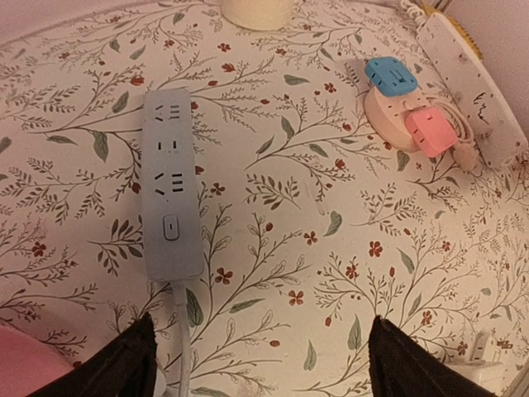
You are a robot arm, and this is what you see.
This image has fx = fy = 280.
From the camera's view, which side of the plug at pixel [388, 74] faces away from the socket at pixel [169, 203], right or left, so a sideways reach there won't hit the socket at pixel [169, 203]?
Right.
In a depth map from this camera where larger values mean farther, would the plug at pixel [388, 74] have a larger value than the socket at pixel [169, 203]?
Yes.
If the socket at pixel [169, 203] were slid straight toward the plug at pixel [388, 74], would it move right or left across the image?
Right.
If the socket at pixel [169, 203] were picked up and set down right beside the plug at pixel [388, 74], would it have moved mostly away from the camera or toward the camera?
Away from the camera.
